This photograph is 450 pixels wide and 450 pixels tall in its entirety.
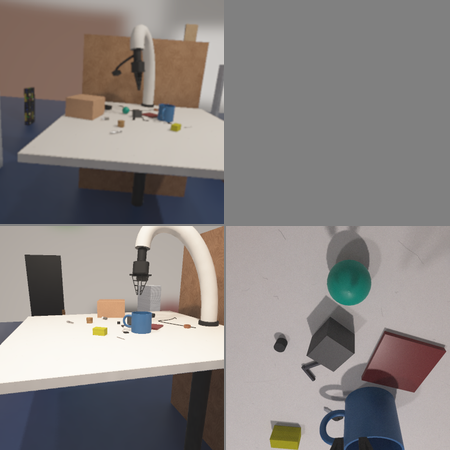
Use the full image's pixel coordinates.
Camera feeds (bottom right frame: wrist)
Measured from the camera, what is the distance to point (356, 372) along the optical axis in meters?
0.291

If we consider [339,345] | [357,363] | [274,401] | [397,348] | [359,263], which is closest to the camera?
[359,263]

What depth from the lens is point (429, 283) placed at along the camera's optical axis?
0.680 feet

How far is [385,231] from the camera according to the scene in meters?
0.183

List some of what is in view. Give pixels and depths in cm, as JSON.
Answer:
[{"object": "mug", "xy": [367, 420], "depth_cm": 26.2}, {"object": "ball", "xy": [349, 282], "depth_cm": 17.1}, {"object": "block", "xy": [332, 345], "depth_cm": 21.5}, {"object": "tile", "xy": [401, 362], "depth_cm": 26.4}, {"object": "cap", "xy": [280, 345], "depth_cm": 25.4}, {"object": "hex key", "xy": [308, 371], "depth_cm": 28.9}]

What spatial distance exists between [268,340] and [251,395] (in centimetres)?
12.5

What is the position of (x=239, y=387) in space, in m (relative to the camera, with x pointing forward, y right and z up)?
(0.326, -0.155, -0.079)

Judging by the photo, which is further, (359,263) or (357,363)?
(357,363)

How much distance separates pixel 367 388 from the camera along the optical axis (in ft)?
1.001

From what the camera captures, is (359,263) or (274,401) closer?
(359,263)

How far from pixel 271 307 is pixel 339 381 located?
14.6 centimetres

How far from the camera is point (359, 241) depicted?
0.622ft

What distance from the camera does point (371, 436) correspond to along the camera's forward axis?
24.4 centimetres

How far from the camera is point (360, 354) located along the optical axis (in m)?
0.271

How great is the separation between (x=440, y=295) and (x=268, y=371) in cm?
25.2

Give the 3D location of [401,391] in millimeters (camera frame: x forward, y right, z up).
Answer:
(309, 100, -85)

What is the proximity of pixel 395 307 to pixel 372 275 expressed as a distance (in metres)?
0.047

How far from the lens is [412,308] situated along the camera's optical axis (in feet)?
0.741
